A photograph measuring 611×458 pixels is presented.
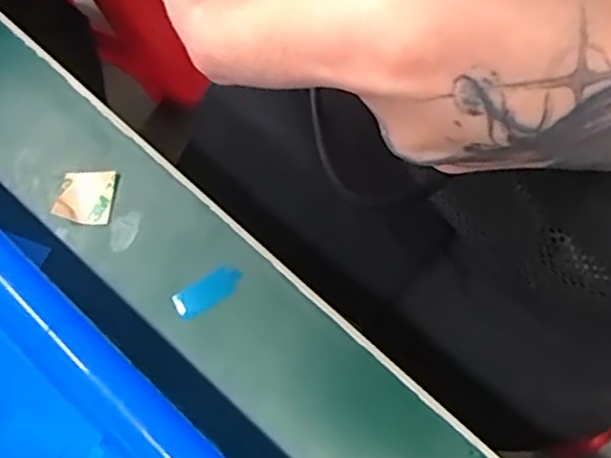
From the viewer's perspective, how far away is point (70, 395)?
158 millimetres

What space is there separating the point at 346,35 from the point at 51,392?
11.0cm

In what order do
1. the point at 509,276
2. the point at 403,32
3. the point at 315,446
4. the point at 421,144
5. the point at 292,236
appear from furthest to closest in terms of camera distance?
1. the point at 292,236
2. the point at 509,276
3. the point at 315,446
4. the point at 421,144
5. the point at 403,32

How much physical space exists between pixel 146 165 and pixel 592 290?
19.6 cm

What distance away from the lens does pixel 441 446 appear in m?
0.144

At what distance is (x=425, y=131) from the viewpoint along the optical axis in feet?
0.400

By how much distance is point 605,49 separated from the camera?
0.332ft

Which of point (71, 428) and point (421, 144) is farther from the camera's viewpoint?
point (71, 428)

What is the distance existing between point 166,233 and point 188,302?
0.021 meters

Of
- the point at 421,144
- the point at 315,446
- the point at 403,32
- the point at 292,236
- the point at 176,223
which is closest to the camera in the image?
the point at 403,32

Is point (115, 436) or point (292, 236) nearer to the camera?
point (115, 436)

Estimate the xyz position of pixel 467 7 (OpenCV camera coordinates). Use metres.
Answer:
(0.026, -0.036, 0.101)

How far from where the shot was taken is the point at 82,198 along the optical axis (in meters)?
0.184

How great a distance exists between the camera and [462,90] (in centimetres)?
11.0

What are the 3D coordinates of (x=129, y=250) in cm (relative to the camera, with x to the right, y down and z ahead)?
(-4.6, 0.5, 17.7)

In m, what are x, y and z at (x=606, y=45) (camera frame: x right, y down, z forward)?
(0.050, -0.030, 0.101)

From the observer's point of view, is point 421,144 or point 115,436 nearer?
point 421,144

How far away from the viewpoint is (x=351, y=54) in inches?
4.36

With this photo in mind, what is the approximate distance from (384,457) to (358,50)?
9.1 cm

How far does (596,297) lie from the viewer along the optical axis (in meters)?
0.271

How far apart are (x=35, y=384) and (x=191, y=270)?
0.145 ft

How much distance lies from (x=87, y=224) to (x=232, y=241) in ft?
0.135

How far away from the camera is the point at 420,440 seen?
146mm
